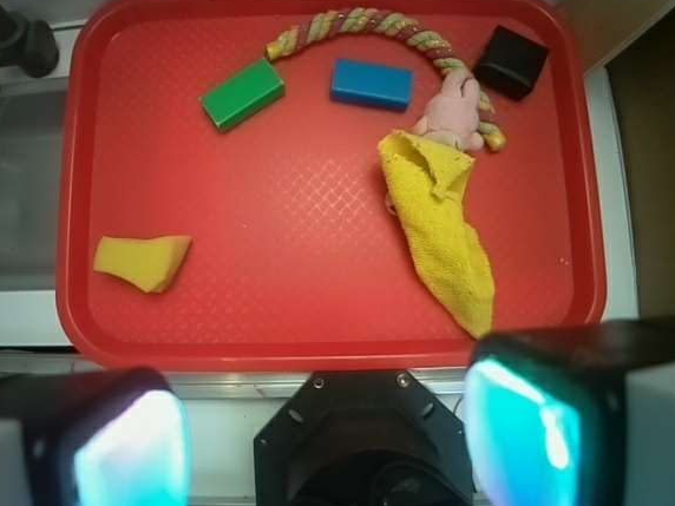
Depth of the blue block @ column 372, row 83 from the viewer?
Answer: 11.6 inches
What's the depth of the pink toy @ column 453, row 111 in this frame?
Answer: 10.9 inches
Where along the depth axis is the green block @ column 243, row 93, counting from the camera?
Answer: 11.5 inches
How far into the scene is the yellow cloth @ column 443, row 225, counting from the camera?
Answer: 10.1 inches
Is distance camera to the spot at column 434, row 178 smaller than 6 inches?
Answer: nope
The sponge @ column 143, row 261 — depth?
Answer: 10.6 inches
If I'm looking through this camera, how far away is the black block @ column 512, row 61?
Answer: 11.6 inches
